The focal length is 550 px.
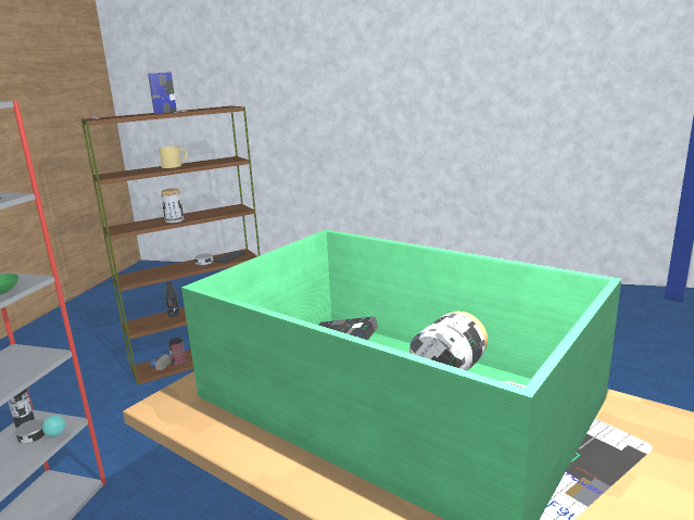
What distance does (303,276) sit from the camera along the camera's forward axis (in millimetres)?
1181

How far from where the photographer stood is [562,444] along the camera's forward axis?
750 millimetres

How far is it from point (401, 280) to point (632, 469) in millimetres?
513

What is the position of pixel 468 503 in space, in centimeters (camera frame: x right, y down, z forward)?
(15.0, 30.1, 68.9)

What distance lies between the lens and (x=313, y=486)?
78.3 centimetres

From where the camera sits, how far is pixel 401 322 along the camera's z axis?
46.03 inches

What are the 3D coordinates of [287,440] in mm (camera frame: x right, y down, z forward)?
(-97, 290, 880)

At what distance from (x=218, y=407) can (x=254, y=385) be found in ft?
0.426

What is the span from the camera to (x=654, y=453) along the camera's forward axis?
2.731 feet

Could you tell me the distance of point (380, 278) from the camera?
45.96 inches

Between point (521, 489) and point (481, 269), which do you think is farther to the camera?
point (481, 269)

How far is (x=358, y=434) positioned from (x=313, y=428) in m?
0.089

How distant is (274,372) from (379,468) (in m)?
0.212

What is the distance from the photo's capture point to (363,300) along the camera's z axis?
121.4 cm

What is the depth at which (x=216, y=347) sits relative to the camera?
0.926m

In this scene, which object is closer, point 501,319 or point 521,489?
point 521,489

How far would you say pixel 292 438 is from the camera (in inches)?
34.25

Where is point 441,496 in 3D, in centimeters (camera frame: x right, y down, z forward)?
(12.1, 30.4, 71.3)

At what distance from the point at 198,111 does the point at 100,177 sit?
492 mm

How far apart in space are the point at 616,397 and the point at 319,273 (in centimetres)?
61.7
